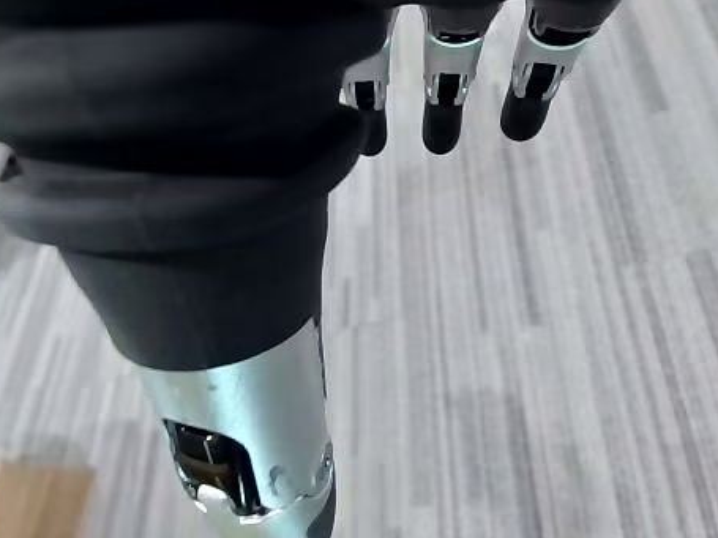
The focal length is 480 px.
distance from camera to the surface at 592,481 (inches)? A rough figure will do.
21
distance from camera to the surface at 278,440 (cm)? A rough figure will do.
8
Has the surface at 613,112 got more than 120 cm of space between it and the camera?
no
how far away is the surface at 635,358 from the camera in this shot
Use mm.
562
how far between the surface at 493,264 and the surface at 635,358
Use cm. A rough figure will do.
22
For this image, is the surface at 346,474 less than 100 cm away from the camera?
yes
